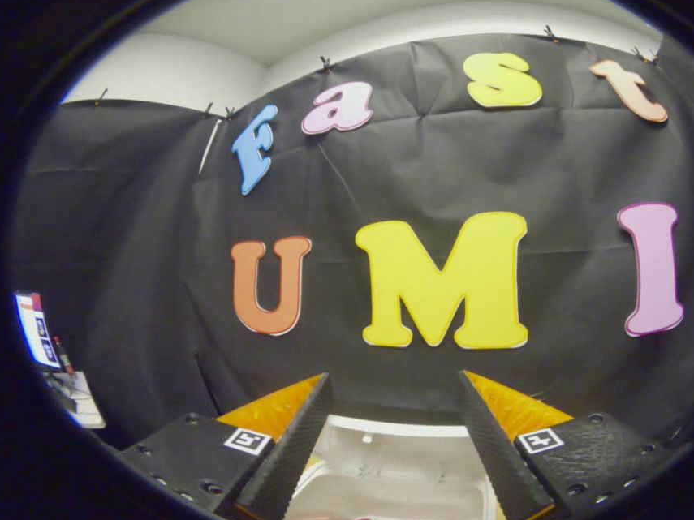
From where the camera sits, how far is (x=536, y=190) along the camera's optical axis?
0.381m

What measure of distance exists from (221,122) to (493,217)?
1.320 m

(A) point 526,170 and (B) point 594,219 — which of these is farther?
(A) point 526,170

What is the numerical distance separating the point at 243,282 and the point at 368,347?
44.1 centimetres

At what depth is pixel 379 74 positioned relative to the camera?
0.612m

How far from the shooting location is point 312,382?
139 mm

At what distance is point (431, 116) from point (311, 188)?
0.364 metres

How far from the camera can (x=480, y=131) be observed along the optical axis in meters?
0.444

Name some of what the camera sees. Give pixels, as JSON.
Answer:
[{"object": "white lid", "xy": [394, 466]}]

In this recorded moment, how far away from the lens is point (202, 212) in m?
0.913

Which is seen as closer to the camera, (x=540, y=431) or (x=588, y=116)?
(x=540, y=431)

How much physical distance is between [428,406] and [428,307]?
0.849 feet

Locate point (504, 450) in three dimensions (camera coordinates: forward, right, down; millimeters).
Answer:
(51, 48, 74)

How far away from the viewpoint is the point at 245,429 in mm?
75

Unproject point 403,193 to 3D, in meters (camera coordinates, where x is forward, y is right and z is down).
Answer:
(0.517, 0.113, -0.159)

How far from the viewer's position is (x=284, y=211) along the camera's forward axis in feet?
2.262

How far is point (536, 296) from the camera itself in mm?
372

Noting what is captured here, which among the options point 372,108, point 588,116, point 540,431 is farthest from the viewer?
point 372,108
